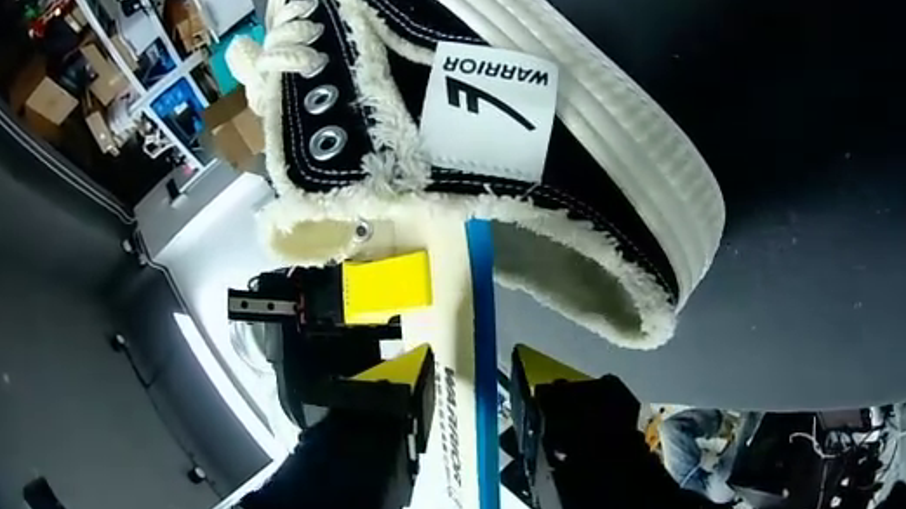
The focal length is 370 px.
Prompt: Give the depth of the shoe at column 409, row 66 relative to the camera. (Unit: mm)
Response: 103 millimetres

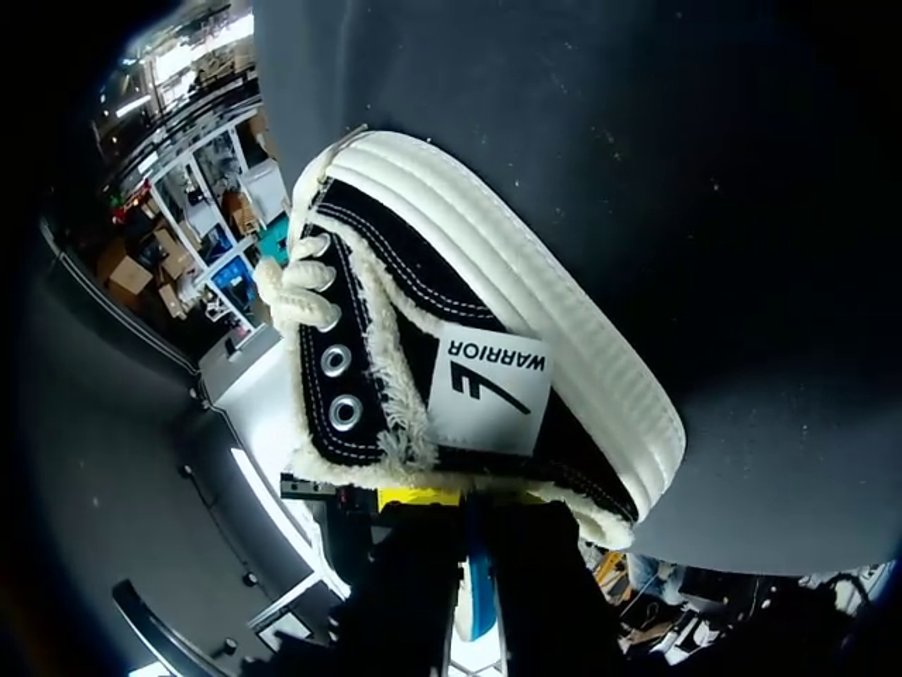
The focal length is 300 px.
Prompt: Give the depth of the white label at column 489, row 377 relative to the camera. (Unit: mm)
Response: 81 millimetres

